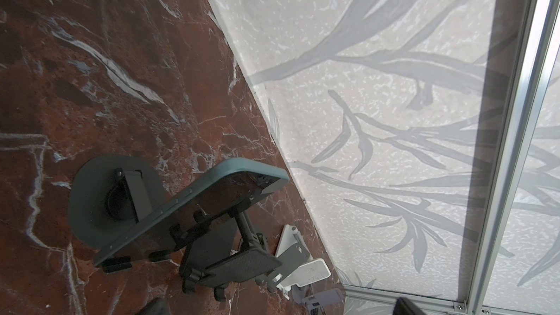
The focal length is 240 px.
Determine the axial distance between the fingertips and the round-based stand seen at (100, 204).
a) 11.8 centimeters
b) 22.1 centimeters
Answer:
a
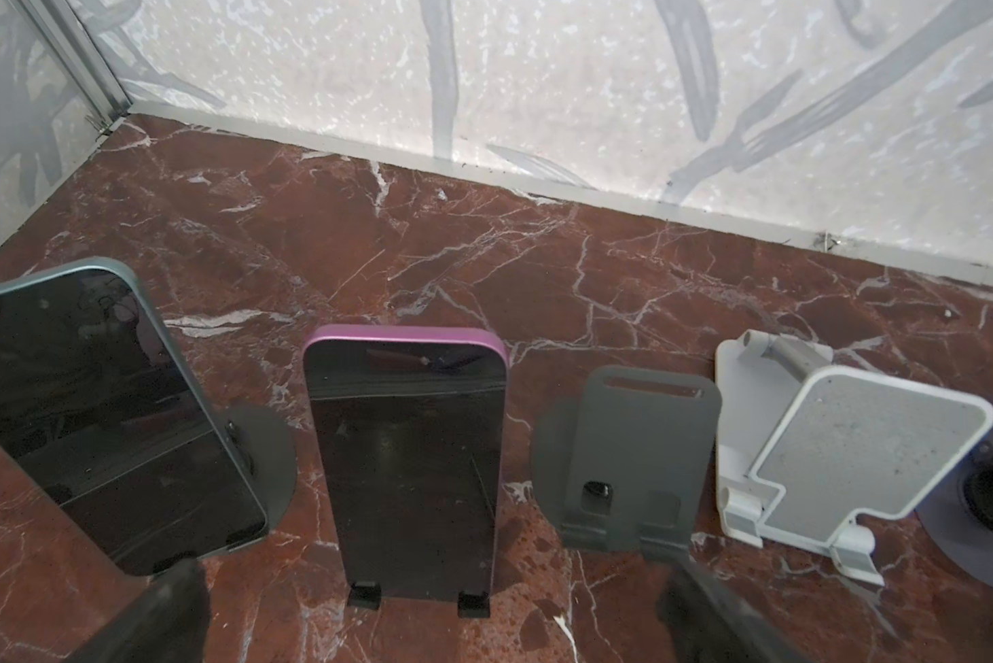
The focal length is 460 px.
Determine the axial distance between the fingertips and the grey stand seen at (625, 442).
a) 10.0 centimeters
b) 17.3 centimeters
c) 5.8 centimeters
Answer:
a
